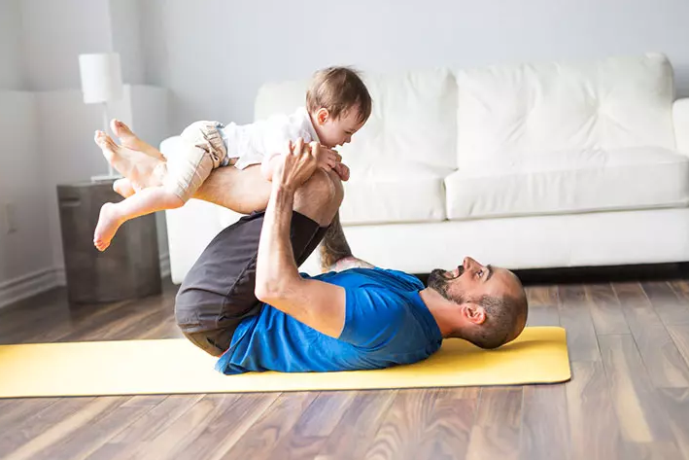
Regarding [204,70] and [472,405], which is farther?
[204,70]

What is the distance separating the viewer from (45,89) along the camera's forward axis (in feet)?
15.6

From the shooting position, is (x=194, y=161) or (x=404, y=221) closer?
(x=194, y=161)

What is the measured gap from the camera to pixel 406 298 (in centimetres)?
251

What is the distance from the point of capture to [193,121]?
203 inches

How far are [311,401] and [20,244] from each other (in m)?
2.64

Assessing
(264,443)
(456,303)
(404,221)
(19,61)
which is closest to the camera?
(264,443)

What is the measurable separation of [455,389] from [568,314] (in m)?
1.04

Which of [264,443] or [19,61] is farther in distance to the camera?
[19,61]

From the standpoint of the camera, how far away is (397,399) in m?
2.33

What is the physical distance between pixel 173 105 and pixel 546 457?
150 inches

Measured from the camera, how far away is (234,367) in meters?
2.63

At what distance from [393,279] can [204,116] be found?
2.80 meters

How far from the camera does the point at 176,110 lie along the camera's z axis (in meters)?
5.23

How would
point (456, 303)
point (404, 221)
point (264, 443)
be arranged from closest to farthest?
point (264, 443), point (456, 303), point (404, 221)

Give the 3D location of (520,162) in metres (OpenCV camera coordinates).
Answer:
(0.75, -0.29, 3.93)

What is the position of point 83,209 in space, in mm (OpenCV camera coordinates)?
(-1181, -92, 4166)

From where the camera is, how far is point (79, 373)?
9.17ft

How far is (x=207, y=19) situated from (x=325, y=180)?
285 centimetres

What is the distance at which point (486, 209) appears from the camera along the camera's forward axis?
381 centimetres

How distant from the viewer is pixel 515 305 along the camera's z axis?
252 cm

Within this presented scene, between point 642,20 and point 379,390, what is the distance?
3.10 meters

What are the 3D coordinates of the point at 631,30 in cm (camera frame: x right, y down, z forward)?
(147, -102, 475)
